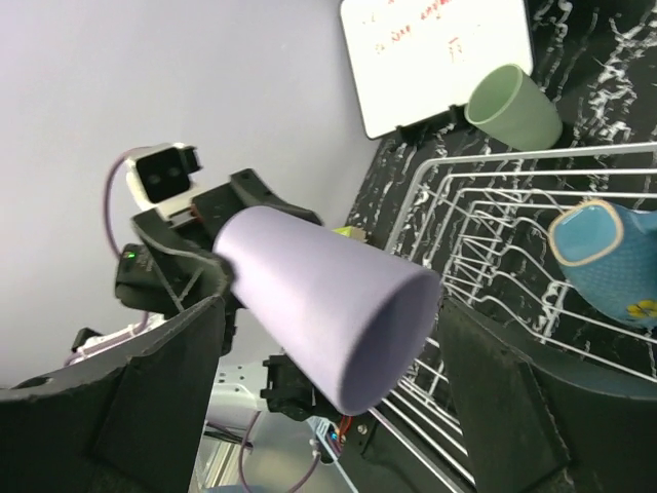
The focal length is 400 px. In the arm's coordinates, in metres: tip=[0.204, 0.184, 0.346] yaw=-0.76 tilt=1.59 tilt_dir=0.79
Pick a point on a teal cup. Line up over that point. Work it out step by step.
Teal cup: pixel (606, 262)
Spot straight below the gripper: right of the picture
Offset right in the picture ≈ 0.038 m (as if seen from straight overhead; perspective puts the point's pixel left of the landing spot)
Offset up in the picture ≈ 0.095 m
Picture right, in the arm's axes = (cos(yaw), sin(yaw)) = (cos(-0.76), sin(-0.76)) = (0.725, -0.689)
Picture up, in the arm's axes = (-sin(yaw), cos(yaw)) = (0.689, 0.725)
Move = offset right × picture right + offset up × picture up = 0.038 × (0.725, -0.689) + 0.095 × (0.689, 0.725) = (0.093, 0.043) m
Target = tip + move = (0.204, 0.184) + (0.093, 0.043) = (0.297, 0.227) m
Distance to move = √(0.093² + 0.043²) = 0.102 m
Already lined up (within 0.02 m)? 0.102 ≥ 0.02, so no
